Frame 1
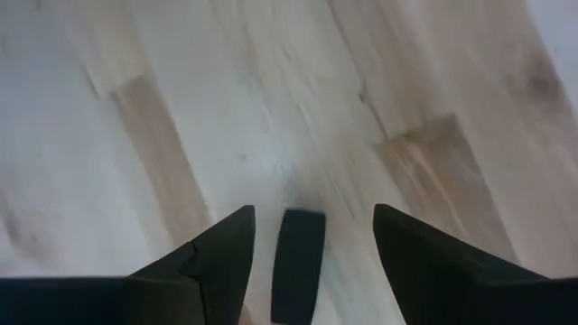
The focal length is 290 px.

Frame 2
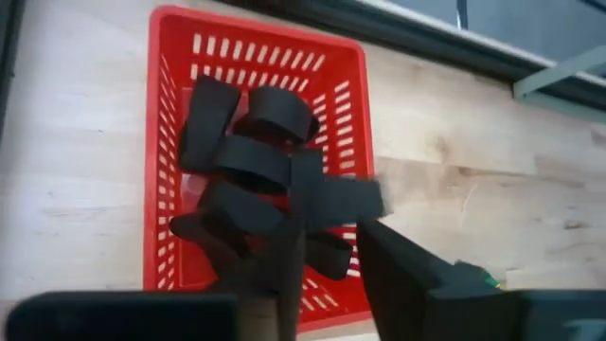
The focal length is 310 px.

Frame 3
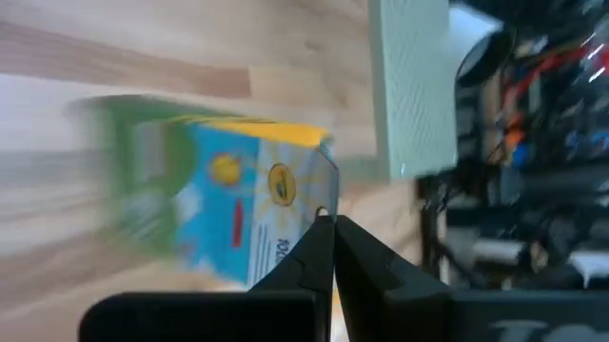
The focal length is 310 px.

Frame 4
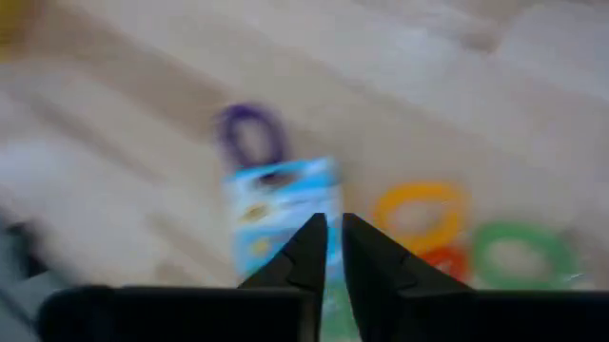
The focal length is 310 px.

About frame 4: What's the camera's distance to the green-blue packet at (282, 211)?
0.193 m
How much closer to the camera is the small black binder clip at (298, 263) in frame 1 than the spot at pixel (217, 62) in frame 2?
0.036 m
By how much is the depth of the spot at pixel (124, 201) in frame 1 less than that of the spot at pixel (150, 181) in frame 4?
0.094 m
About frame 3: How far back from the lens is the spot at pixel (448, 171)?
0.656 m
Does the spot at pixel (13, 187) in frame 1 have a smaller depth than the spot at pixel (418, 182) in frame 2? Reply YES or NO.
YES
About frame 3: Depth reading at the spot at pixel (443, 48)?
0.381 m
